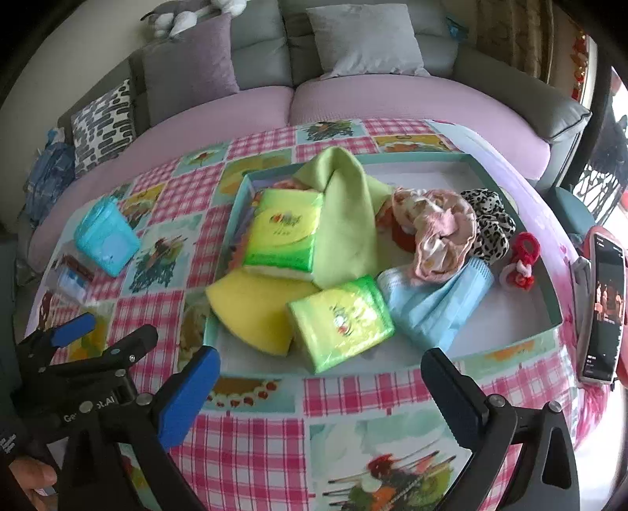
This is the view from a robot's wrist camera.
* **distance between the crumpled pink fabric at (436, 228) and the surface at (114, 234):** 36 cm
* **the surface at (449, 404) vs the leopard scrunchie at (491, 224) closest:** the surface at (449, 404)
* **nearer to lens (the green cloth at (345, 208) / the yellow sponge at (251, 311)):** the yellow sponge
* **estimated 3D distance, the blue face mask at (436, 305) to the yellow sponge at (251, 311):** 13 cm
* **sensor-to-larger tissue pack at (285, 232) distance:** 16 cm
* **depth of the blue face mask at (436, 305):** 16 cm
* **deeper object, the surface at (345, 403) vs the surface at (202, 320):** the surface at (202, 320)
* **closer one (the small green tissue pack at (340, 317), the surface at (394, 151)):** the small green tissue pack at (340, 317)
